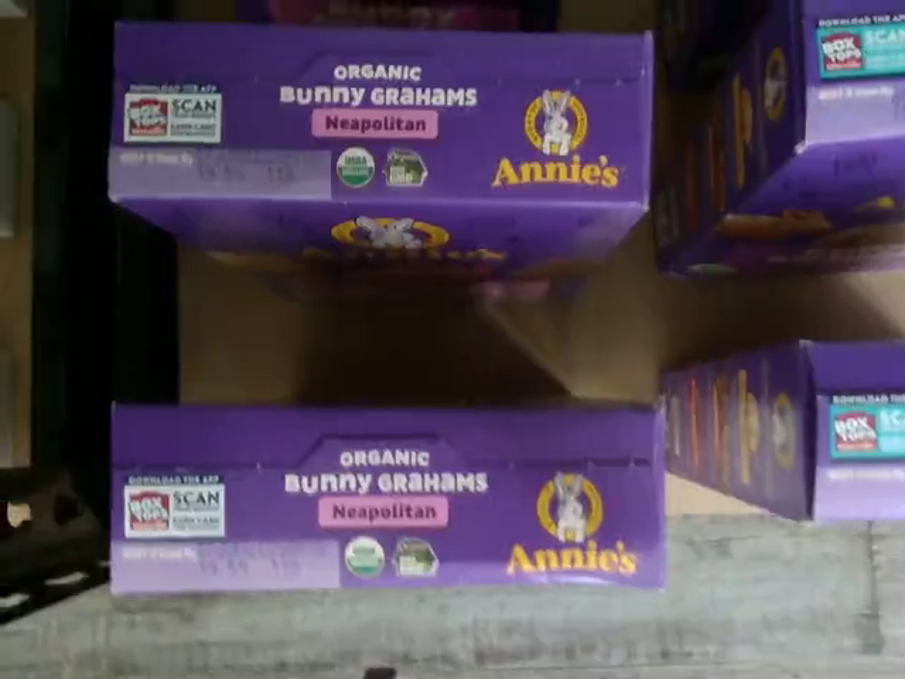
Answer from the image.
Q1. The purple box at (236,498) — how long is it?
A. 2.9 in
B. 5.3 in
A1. B

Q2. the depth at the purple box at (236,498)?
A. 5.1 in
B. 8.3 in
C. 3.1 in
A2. B

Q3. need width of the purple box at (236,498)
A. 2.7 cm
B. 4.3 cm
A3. B

